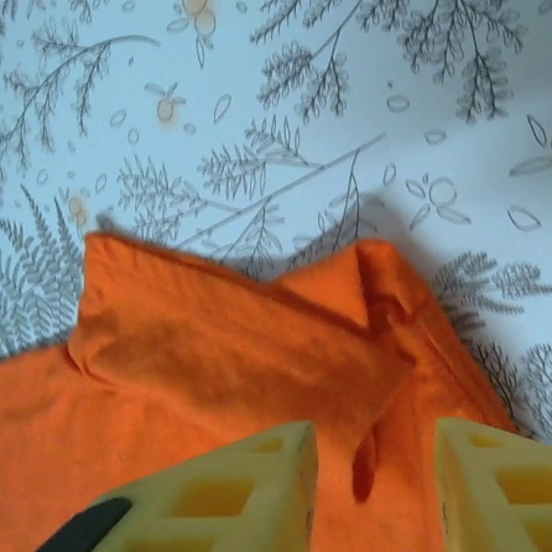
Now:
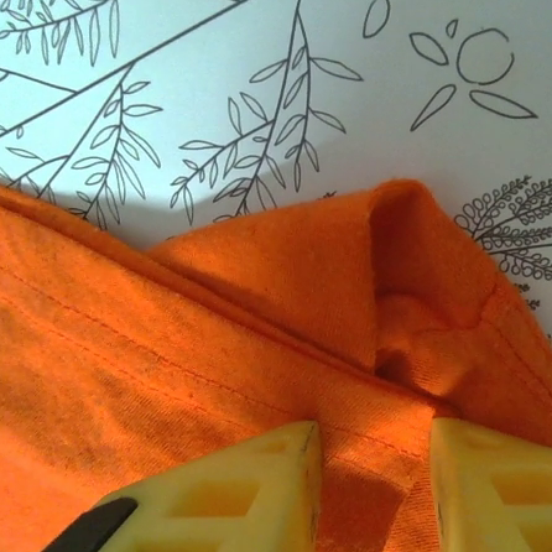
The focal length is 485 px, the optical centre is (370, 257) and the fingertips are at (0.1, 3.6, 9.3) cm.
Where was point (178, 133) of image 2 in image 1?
[292, 232]
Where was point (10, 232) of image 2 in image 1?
[189, 278]
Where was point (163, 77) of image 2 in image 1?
[285, 204]
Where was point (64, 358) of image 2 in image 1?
[214, 344]
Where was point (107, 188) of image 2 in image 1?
[255, 259]
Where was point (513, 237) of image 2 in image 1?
[466, 285]
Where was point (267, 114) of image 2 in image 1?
[337, 222]
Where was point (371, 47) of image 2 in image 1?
[388, 189]
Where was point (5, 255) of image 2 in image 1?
[187, 291]
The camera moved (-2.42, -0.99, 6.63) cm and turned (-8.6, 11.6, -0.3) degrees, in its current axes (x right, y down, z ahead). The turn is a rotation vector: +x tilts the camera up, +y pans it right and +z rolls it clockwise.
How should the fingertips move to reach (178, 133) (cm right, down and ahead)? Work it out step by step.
Match in image 1: (292, 232)
Lens distortion: small, but there's too little parallax to triangulate reliably
Depth by eye ≈ 9.0 cm
Right of the camera = (x - centre x) × depth / focal length = (178 - 370) × 9.0 / 485 = -3.6 cm
Down from the camera = (y - centre y) × depth / focal length = (133 - 257) × 9.0 / 485 = -2.3 cm
Offset = (right, down, depth) - fingertips = (-3.6, -2.3, 9.0) - (0.1, 3.6, 9.3) = (-3.7, -5.9, -0.3) cm
Between the fingers? no
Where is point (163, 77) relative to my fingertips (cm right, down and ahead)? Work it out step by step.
Match in image 1: (285, 204)
Lens distortion: small
With the camera's turn undone = (285, 204) rotated by (8.6, -11.6, 0.3) degrees = (175, 122)
Parallax in y = 122 - 77 = 45 px
Pixels from centre = 122 - 257 = -135 px
Depth = (focal length × move down - pixels from centre × move ahead) / parallax = (485 × (-0.99) - (-135) × 6.63) / 45 = (-480.15 - (-895.05)) / 45 = 414.9 / 45 = 9.2 cm
Right of the camera = (x - centre x) × depth / focal length = (163 - 370) × 9.2 / 485 = -3.9 cm
Down from the camera = (y - centre y) × depth / focal length = (77 - 257) × 9.2 / 485 = -3.4 cm
Offset = (right, down, depth) - fingertips = (-3.9, -3.4, 9.2) - (0.1, 3.6, 9.3) = (-4.0, -7.0, -0.1) cm
Between the fingers? no
